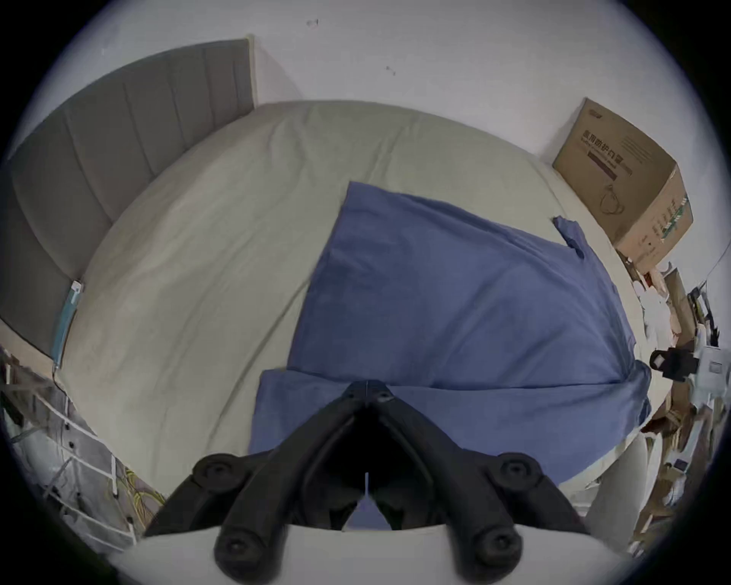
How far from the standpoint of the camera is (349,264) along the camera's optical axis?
0.221 metres

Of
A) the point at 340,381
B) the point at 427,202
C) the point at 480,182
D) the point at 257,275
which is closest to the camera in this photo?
the point at 340,381

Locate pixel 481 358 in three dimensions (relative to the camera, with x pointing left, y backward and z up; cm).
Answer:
(-11.2, -18.5, -6.3)

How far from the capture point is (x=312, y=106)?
23.11 inches

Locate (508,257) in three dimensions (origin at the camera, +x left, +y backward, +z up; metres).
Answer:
(-0.202, -0.263, 0.051)

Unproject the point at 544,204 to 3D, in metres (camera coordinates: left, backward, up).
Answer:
(-0.444, -0.389, 0.221)

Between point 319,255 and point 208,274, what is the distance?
129mm

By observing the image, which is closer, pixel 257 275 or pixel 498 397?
pixel 498 397

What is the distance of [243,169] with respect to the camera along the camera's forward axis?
0.309 m

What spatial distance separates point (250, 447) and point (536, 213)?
586 mm

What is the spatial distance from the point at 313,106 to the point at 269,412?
2.912 feet

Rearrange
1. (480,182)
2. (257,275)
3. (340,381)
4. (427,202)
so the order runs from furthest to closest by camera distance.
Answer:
(480,182), (427,202), (257,275), (340,381)

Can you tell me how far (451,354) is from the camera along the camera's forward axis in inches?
7.27

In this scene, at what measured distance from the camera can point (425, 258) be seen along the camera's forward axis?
0.238 meters

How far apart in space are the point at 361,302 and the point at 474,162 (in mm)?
479

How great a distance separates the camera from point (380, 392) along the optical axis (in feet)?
0.298

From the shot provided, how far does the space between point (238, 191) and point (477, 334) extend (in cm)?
37.6

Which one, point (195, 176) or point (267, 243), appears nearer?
point (267, 243)

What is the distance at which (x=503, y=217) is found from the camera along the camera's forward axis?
311 millimetres

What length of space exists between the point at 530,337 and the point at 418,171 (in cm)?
32.1

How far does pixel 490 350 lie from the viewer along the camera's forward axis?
19.0 centimetres

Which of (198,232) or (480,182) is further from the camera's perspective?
(480,182)

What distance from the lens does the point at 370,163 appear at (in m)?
0.340
